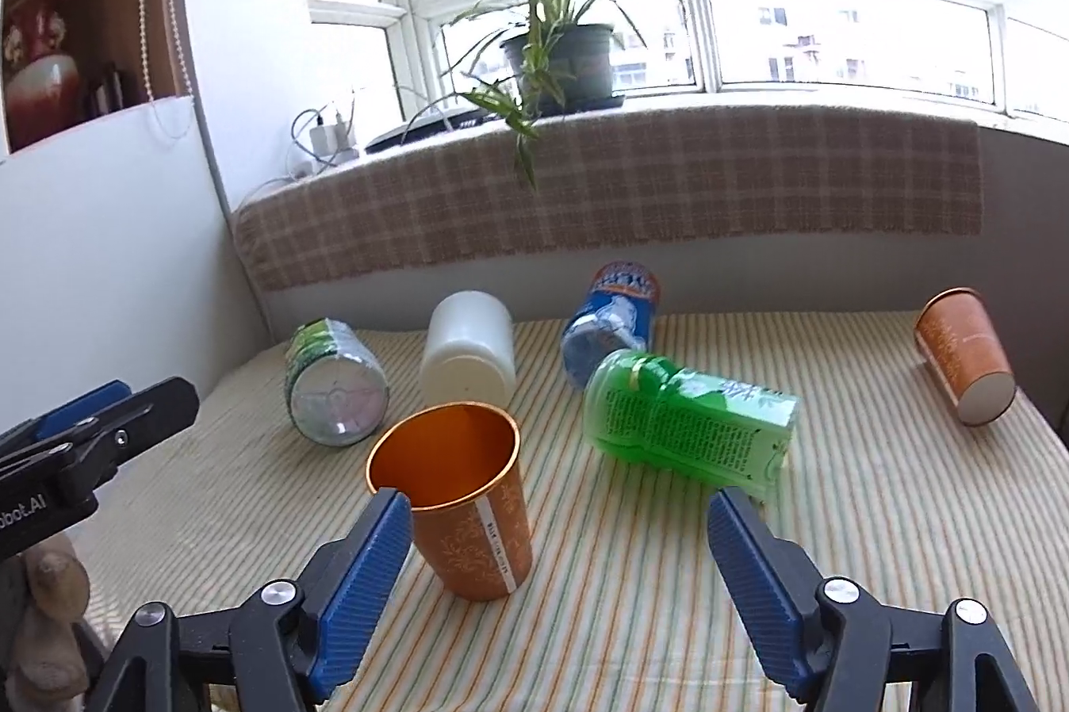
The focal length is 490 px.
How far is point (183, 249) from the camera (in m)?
0.477
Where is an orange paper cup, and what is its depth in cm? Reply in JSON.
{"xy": [959, 343], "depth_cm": 24.7}
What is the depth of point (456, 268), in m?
0.522
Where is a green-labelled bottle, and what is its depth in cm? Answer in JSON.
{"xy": [655, 411], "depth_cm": 25.3}
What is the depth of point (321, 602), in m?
0.069
